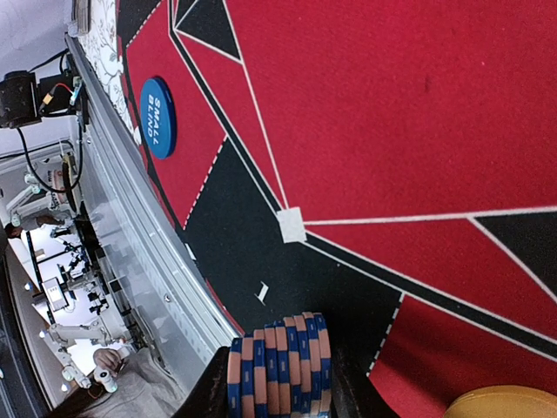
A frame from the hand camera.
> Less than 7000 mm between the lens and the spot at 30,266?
yes
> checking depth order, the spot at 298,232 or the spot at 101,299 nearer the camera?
the spot at 298,232
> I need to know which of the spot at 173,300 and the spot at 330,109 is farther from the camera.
the spot at 173,300
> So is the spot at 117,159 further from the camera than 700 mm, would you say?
no
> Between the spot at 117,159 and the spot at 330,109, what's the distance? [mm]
roughly 280 mm
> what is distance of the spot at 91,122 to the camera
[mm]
roughly 354 mm
